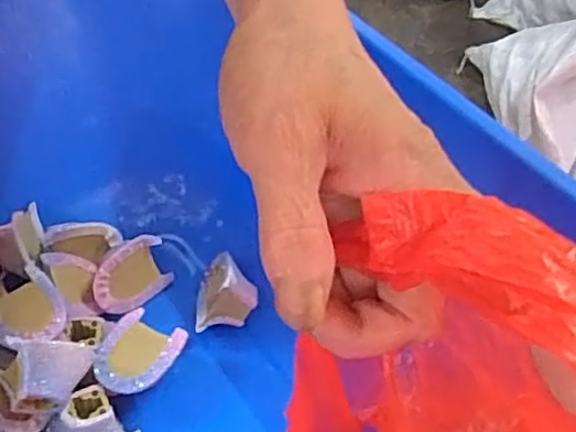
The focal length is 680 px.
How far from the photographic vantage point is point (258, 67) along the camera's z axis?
190 millimetres

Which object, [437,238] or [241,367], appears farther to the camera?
[241,367]

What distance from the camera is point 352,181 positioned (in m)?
0.188

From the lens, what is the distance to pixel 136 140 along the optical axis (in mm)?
491

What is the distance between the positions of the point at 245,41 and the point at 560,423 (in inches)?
5.83

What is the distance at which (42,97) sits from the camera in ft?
1.476

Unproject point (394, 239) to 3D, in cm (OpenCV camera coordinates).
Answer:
(2.9, 0.6, 18.7)

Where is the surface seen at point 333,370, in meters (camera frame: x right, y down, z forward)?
(0.019, 0.066, 0.290)

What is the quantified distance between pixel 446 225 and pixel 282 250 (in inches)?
1.68

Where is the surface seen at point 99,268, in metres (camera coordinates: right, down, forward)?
(-0.122, 0.034, 0.432)

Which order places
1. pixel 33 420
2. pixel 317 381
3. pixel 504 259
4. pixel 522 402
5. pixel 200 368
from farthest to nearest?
pixel 200 368, pixel 33 420, pixel 317 381, pixel 522 402, pixel 504 259

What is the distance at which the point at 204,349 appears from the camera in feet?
1.430

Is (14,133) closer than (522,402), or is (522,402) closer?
(522,402)

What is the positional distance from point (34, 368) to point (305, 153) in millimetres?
246

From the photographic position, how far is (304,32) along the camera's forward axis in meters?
0.196

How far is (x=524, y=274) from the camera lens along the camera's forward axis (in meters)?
0.162

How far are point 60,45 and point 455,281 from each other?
1.162 ft

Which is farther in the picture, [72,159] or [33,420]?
[72,159]

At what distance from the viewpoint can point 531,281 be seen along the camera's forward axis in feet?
0.527

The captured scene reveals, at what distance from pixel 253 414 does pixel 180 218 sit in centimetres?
16.2

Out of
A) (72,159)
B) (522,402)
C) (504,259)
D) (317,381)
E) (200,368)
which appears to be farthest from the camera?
(72,159)

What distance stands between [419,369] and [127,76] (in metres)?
0.304

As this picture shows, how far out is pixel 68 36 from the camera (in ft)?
1.445
